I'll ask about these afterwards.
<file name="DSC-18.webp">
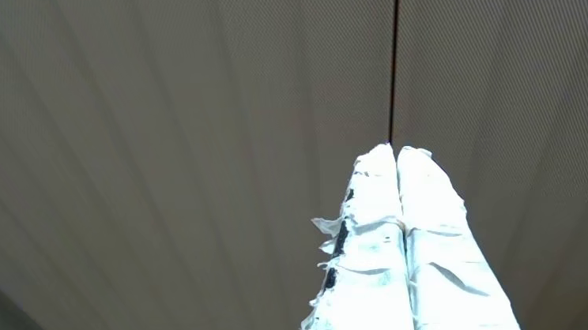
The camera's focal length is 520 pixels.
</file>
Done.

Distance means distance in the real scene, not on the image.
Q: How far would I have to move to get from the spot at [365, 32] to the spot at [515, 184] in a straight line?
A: About 159 millimeters
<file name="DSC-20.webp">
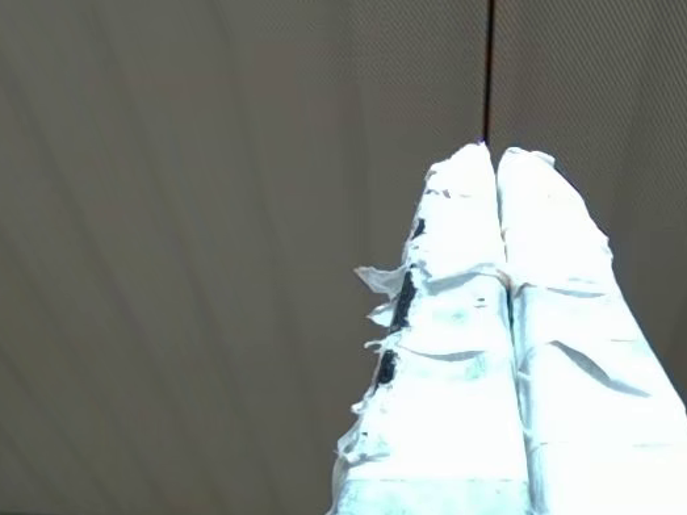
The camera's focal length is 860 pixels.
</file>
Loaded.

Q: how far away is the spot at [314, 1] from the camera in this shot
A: About 297 millimeters
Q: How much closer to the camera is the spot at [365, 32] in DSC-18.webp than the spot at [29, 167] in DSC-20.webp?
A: 113 millimeters
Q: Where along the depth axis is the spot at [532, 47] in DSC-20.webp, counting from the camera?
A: About 298 millimeters
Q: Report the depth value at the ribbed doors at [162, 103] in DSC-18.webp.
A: About 348 millimeters
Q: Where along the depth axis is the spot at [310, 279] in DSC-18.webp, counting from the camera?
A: About 487 millimeters
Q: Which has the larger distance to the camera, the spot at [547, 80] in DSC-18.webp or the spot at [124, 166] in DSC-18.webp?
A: The spot at [124, 166] in DSC-18.webp
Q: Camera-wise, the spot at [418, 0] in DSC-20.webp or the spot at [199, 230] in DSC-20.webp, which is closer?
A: The spot at [418, 0] in DSC-20.webp
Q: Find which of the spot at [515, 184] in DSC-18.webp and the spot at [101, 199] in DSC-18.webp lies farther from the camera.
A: The spot at [101, 199] in DSC-18.webp
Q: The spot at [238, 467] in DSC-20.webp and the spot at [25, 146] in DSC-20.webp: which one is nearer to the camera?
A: The spot at [25, 146] in DSC-20.webp
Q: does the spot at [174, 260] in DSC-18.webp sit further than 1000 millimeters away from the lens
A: No
